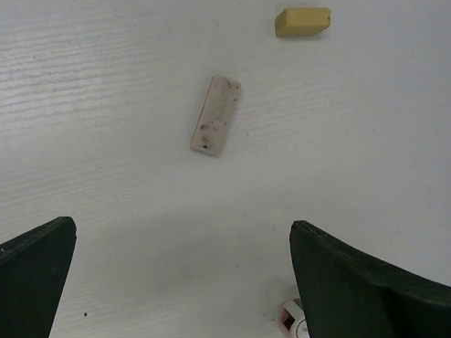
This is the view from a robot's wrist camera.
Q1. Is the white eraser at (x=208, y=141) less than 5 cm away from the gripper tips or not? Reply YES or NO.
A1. NO

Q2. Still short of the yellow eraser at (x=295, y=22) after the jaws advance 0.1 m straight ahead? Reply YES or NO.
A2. YES

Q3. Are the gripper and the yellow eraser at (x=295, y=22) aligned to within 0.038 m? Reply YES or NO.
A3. NO

